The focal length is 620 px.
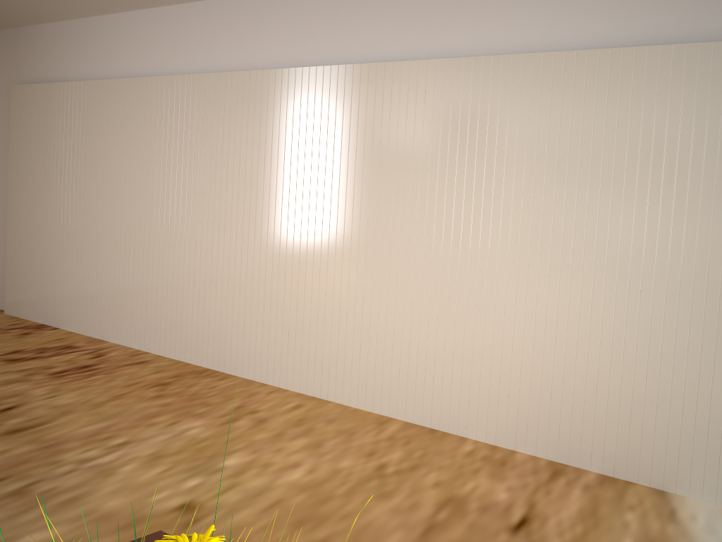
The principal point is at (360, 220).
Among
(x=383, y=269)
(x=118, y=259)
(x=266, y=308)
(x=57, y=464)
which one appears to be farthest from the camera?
(x=118, y=259)

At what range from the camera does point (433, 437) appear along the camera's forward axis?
3.19m

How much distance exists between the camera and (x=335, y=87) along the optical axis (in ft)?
11.8

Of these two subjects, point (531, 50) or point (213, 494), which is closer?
point (213, 494)

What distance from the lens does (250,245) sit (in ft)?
12.9

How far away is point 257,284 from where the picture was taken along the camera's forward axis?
3916 mm

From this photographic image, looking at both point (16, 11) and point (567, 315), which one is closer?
point (567, 315)

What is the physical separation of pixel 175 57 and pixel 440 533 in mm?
3471

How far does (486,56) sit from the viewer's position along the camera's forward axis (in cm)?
313

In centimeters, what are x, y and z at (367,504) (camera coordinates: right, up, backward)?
(3, -113, -247)

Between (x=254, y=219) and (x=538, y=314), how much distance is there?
1830 millimetres

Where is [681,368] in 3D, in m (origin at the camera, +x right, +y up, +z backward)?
(1.39, -0.64, -2.70)

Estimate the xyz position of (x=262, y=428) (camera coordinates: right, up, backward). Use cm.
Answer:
(-50, -106, -319)

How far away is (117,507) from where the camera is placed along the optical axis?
7.69ft

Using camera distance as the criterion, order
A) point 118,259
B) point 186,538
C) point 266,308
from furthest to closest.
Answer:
1. point 118,259
2. point 266,308
3. point 186,538

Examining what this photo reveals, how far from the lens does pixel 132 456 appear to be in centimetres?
278

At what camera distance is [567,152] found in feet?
9.62

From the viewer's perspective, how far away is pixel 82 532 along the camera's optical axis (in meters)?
2.17

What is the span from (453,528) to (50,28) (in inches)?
190

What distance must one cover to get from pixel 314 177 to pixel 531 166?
1282 mm

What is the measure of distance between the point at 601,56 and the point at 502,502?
200 centimetres

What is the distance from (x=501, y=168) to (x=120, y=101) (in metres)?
2.92

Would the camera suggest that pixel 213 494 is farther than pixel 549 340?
No
